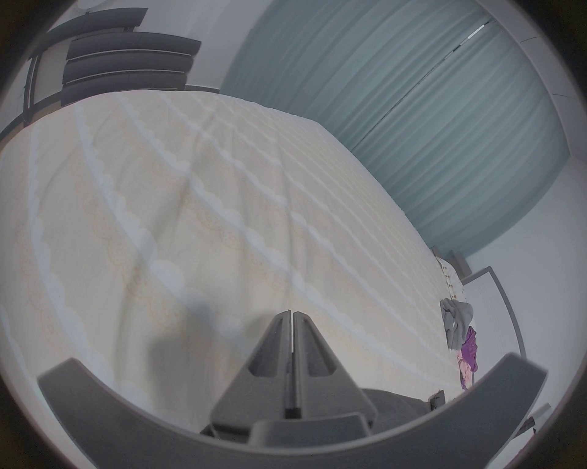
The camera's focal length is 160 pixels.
Depth estimate for point x=316, y=157, please. In cm, please.
42.5 cm
Give the depth of point x=152, y=171 relative to the camera. In cm, please.
11.9 cm
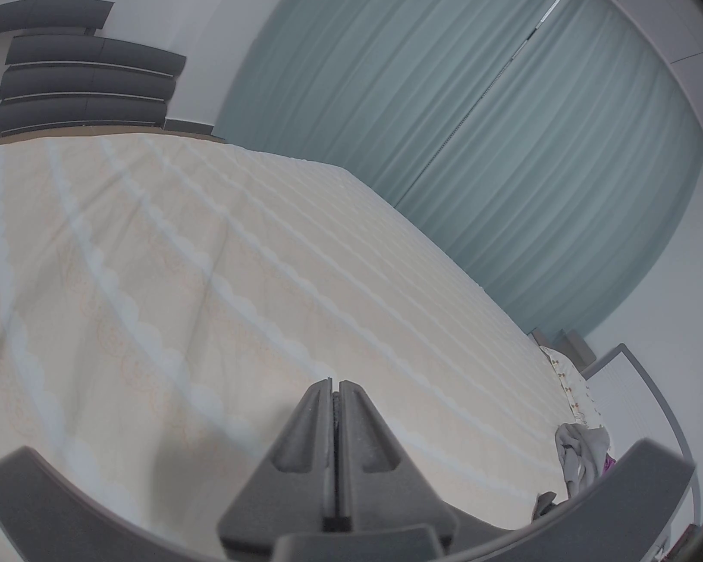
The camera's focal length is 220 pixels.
Depth estimate for point x=485, y=120, please. In cm, please.
95.9 cm
Give the depth of point x=376, y=154 relative to the camera. In cm, please.
123.2 cm
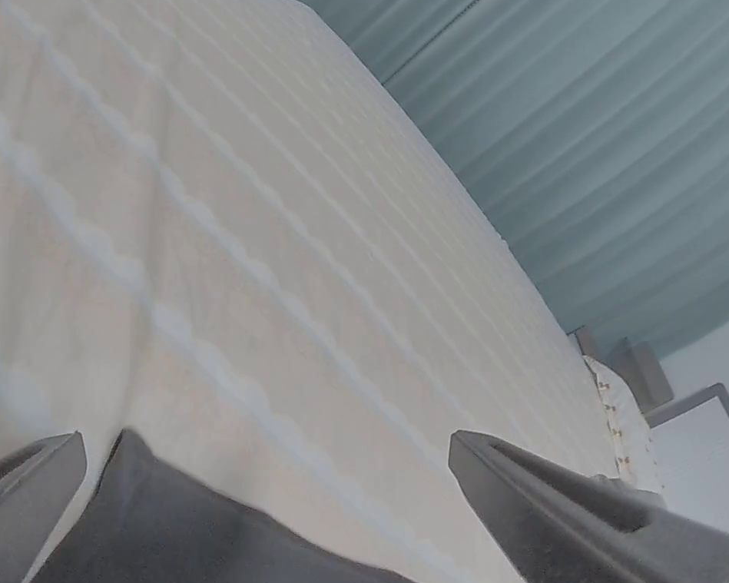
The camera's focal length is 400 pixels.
Depth estimate for point x=419, y=57, please. In cm, please.
123.9 cm
Give the depth of point x=340, y=553 relative to the camera. In cm, please.
19.8 cm
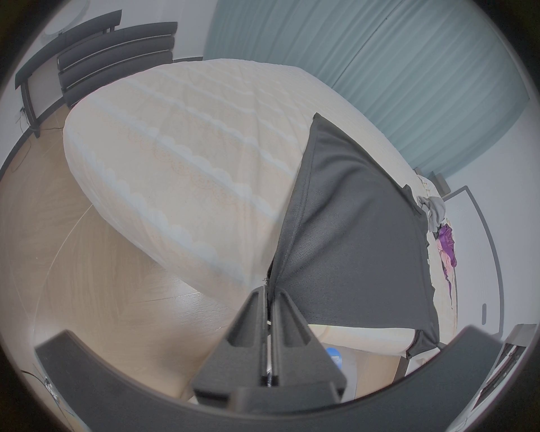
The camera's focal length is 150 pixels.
Depth estimate for point x=308, y=166, please. In cm, please.
20.9 cm
Give the depth of point x=357, y=110 relative to the camera. In cm, please.
86.1 cm
